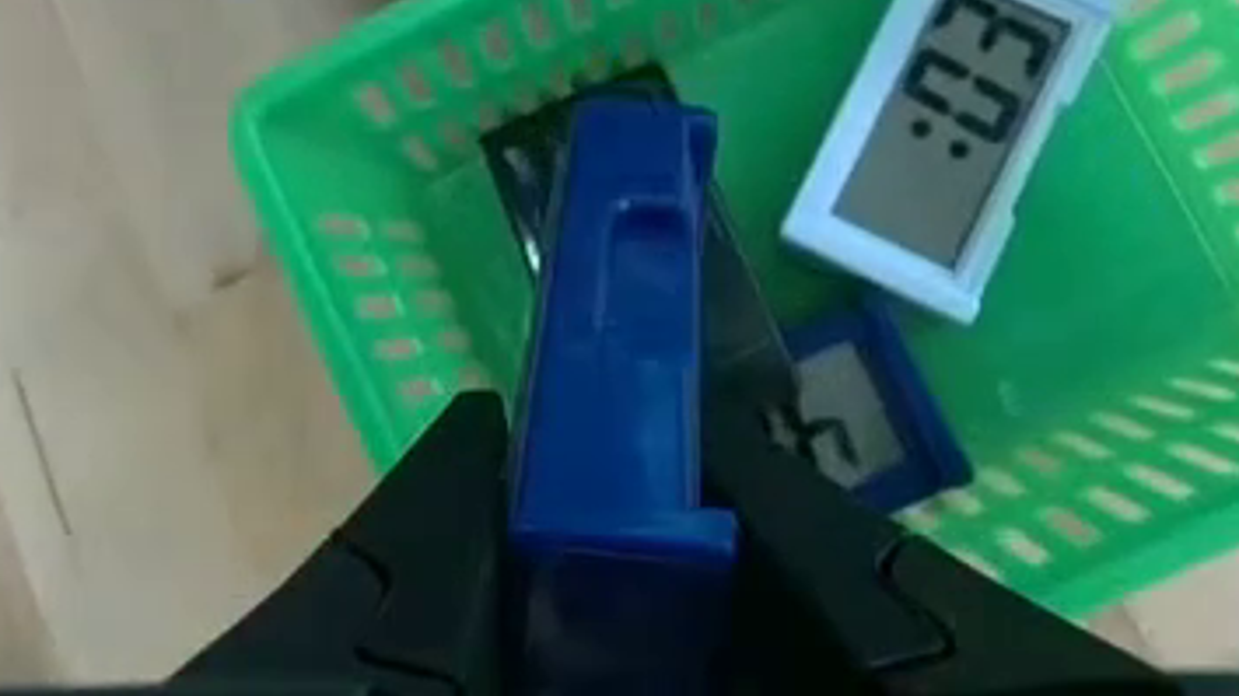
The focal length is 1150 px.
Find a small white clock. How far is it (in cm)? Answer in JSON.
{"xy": [985, 47], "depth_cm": 19.0}
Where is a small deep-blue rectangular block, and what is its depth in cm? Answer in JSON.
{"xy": [621, 582], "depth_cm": 7.9}
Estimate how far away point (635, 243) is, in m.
0.101
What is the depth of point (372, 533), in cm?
7.5
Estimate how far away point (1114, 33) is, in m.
0.196
